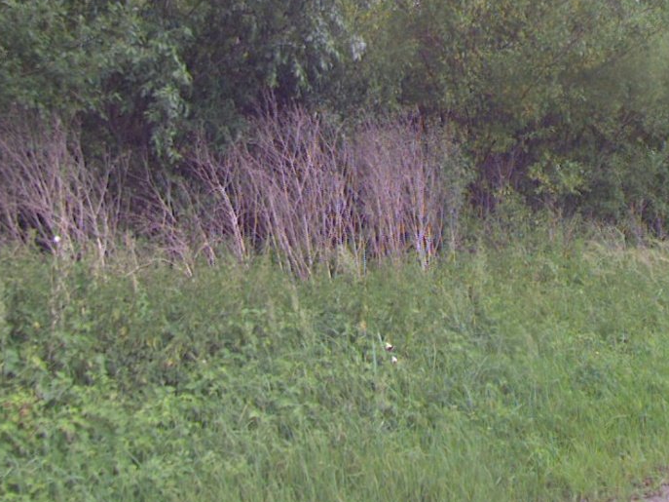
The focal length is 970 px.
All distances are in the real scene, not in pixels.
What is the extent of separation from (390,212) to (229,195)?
5.46ft

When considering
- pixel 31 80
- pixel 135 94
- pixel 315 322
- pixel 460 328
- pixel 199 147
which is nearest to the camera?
pixel 315 322

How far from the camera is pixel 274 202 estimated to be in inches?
385

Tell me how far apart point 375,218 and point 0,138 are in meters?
4.11

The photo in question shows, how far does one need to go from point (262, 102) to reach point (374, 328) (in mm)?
5096

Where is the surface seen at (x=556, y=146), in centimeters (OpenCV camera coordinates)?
(335, -153, 1468)

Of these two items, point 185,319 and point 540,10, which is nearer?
point 185,319

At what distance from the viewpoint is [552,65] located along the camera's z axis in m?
12.7

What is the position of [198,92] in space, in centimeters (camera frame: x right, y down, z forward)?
(-163, -182, 1137)

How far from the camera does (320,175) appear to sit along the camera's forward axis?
9.66 metres

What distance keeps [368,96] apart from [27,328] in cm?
689

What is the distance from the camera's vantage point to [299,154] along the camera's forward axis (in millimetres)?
9607

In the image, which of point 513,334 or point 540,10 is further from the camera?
point 540,10

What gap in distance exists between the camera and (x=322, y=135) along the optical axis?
10.8 metres

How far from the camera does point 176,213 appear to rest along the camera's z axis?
924 cm

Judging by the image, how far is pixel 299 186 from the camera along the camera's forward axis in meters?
9.54

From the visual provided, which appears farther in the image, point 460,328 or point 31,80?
point 31,80

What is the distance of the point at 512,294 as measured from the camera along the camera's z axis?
8303mm

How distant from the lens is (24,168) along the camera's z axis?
814 centimetres

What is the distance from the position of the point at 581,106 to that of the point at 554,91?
0.72m

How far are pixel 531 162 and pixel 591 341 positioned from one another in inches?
228

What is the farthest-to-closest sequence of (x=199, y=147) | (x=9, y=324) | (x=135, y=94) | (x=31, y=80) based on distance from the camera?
(x=199, y=147) → (x=135, y=94) → (x=31, y=80) → (x=9, y=324)

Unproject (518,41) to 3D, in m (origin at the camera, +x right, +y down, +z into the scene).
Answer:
(2.35, -2.58, 12.30)
